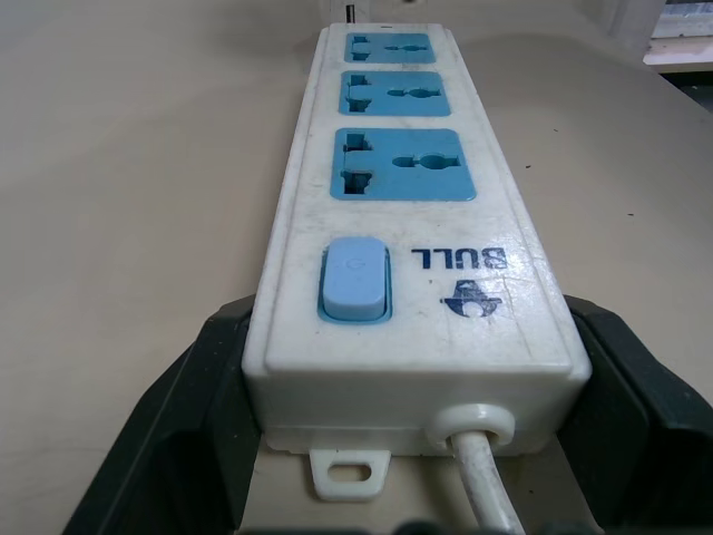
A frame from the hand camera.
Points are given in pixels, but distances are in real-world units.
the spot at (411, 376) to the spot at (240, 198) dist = 107 millimetres
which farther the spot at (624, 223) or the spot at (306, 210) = the spot at (624, 223)
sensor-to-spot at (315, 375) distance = 68 millimetres
